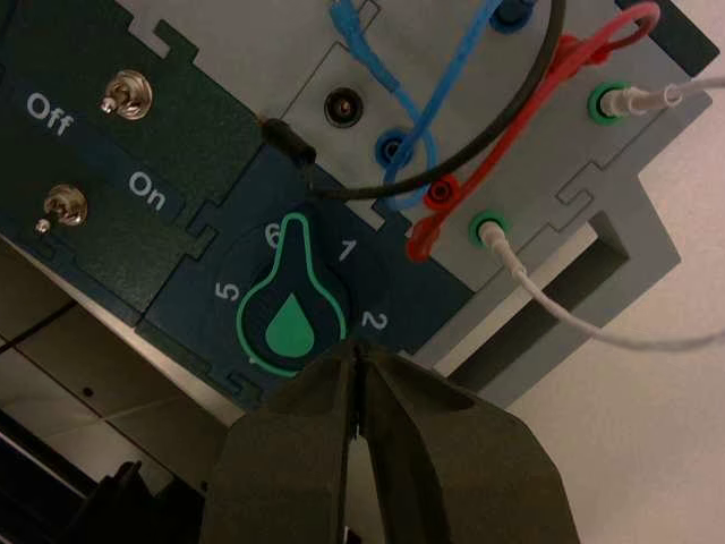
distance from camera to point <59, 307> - 44.2 centimeters
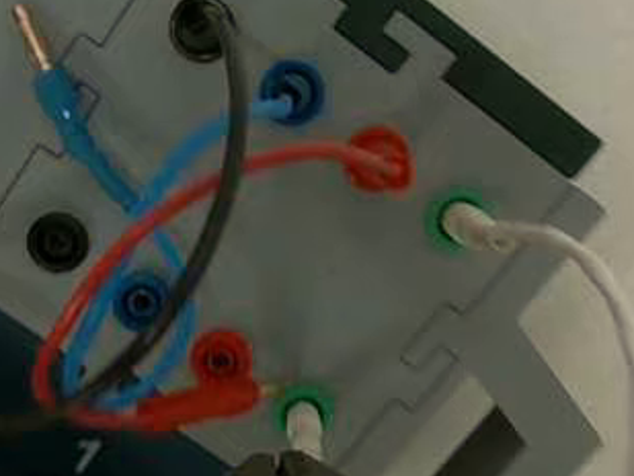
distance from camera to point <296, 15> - 18.8 centimeters
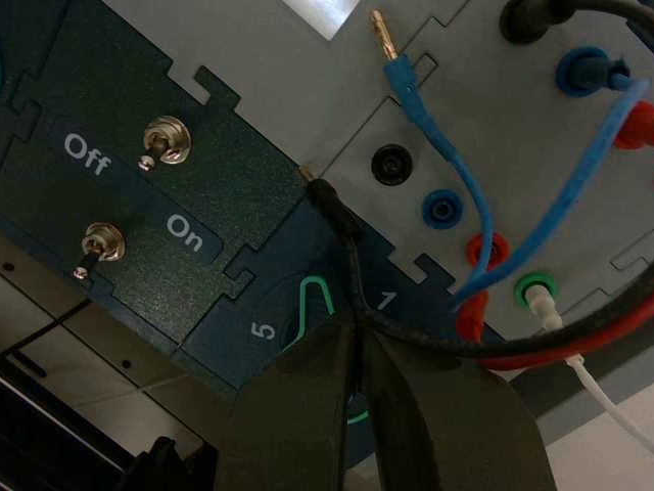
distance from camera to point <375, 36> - 13.2 centimeters
